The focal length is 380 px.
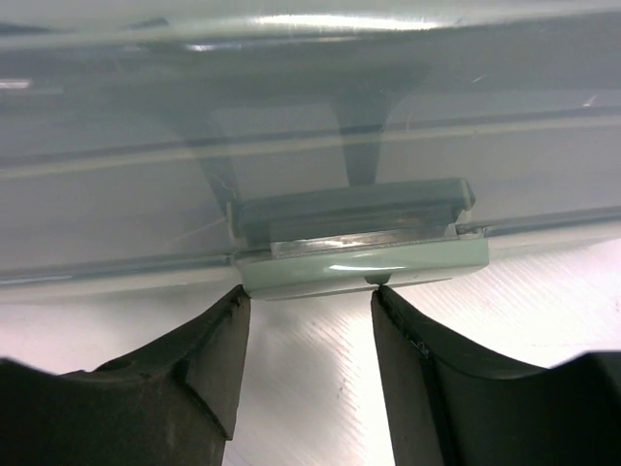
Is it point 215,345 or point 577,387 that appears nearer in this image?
point 577,387

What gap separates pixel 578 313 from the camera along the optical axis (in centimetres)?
26.2

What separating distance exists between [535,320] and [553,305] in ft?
0.061

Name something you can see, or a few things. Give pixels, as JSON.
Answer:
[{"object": "sage-green latch", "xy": [359, 260]}]

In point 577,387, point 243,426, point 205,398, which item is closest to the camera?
point 577,387

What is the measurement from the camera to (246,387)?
24.0 cm

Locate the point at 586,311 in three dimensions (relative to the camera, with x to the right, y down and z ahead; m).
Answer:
(0.193, 0.054, 0.263)

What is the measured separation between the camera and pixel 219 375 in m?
0.106

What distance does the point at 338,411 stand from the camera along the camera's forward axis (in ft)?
0.779

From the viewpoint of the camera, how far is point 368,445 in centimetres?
23.3

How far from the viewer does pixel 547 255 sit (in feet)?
0.880

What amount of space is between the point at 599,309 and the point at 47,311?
37.8 centimetres

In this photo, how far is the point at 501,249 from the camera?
26.8cm

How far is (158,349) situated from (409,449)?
6.7 cm

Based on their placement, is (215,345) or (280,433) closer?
(215,345)

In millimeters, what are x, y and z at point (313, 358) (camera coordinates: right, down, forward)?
(2, 80, 245)

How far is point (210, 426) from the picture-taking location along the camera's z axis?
0.095 meters
